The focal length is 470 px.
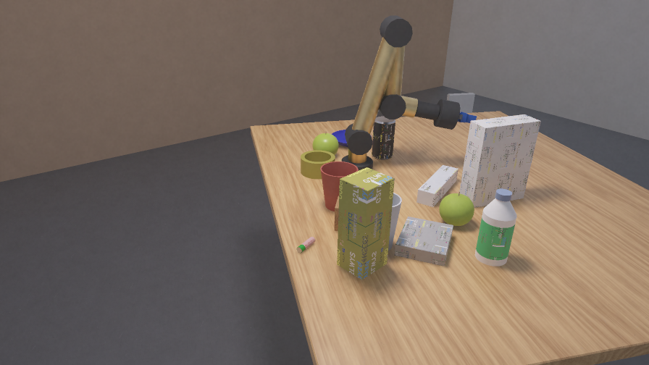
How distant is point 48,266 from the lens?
83.04 inches

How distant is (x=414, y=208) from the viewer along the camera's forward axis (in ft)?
3.85

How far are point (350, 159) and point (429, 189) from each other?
0.849 ft

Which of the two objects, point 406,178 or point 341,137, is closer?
point 406,178

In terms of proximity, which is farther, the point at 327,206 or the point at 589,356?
the point at 327,206

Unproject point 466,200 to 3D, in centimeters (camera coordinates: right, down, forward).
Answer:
(32.5, 4.2, 107.0)

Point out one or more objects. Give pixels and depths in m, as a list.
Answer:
- bottle [496,229]: 0.925 m
- box [437,186]: 1.202 m

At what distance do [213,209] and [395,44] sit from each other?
66.71 inches

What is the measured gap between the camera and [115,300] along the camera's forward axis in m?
1.91

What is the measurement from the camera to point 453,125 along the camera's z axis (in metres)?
1.30

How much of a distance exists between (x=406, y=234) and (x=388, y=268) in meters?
0.10

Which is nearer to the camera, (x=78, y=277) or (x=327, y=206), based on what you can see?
(x=327, y=206)

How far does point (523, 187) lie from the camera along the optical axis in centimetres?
121.6

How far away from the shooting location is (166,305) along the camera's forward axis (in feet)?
6.20

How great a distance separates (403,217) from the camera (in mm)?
1133

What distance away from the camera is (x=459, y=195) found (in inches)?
42.57

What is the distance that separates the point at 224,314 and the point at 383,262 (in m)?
1.09

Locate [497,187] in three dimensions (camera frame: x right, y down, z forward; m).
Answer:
(0.435, 0.012, 1.181)
